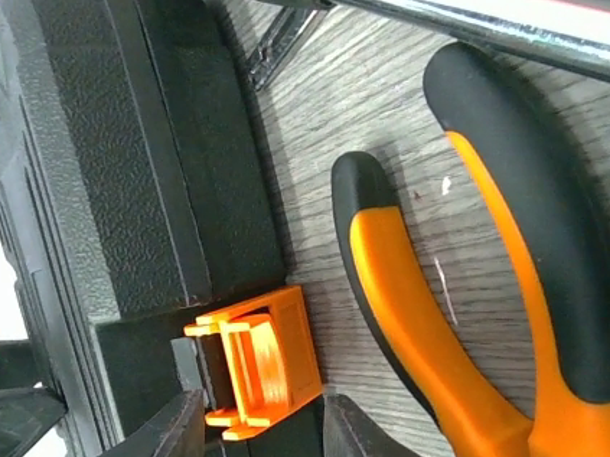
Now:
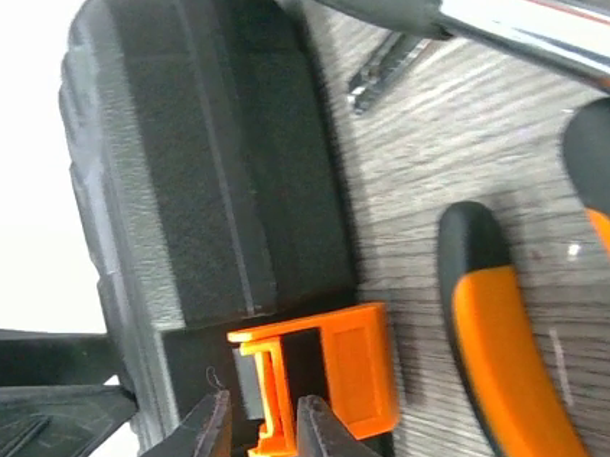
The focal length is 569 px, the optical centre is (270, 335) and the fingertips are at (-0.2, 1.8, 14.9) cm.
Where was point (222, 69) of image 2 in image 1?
[150, 62]
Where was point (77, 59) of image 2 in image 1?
out of view
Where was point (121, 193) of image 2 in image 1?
[50, 185]
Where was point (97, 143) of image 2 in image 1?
[19, 135]
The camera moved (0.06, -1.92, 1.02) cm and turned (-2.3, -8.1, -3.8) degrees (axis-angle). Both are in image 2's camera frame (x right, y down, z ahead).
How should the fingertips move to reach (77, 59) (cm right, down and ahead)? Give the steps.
In image 1: out of view, so can't triangulate
Depth ≈ 17.2 cm
Right of the camera = (x − centre x) × depth / focal length = (77 − 270) × 17.2 / 569 = -5.8 cm
Down from the camera = (y − centre y) × depth / focal length = (59 − 335) × 17.2 / 569 = -8.3 cm
Offset = (right, down, depth) − fingertips = (-5.8, -8.3, 17.2) − (-0.2, 1.8, 14.9) = (-5.6, -10.1, 2.3) cm
Would the fingertips close on that exact spot? no
